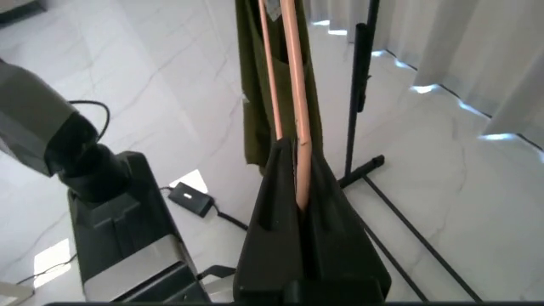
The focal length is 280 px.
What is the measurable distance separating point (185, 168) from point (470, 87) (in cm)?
141.3

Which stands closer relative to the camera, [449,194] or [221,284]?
[221,284]

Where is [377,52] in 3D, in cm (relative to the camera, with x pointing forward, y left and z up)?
(166.1, -65.2, 61.3)

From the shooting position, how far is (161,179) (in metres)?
1.36

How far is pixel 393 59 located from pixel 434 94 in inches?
13.51

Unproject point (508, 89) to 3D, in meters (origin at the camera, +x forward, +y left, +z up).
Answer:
(1.124, -0.985, 0.263)

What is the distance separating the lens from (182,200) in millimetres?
1245

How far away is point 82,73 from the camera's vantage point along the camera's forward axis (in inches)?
76.68

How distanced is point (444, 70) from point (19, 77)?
1.58m

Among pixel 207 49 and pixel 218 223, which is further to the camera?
pixel 207 49

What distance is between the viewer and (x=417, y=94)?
1436mm

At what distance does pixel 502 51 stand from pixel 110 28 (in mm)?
2619

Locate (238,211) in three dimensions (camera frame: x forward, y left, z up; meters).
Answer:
(1.215, 0.140, -0.254)

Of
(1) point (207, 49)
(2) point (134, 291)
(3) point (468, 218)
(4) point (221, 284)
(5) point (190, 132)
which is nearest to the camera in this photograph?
(2) point (134, 291)

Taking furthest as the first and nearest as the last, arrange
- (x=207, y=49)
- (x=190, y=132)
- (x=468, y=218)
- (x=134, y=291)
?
(x=207, y=49), (x=190, y=132), (x=468, y=218), (x=134, y=291)

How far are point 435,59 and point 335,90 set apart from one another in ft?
1.65

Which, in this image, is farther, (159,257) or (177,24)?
(177,24)

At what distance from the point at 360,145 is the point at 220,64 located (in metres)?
1.06

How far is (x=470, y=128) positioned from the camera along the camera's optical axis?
50.06 inches

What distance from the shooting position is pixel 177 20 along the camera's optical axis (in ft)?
7.19

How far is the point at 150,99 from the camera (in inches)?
66.82

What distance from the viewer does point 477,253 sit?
38.88 inches

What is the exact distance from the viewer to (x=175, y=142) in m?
1.48
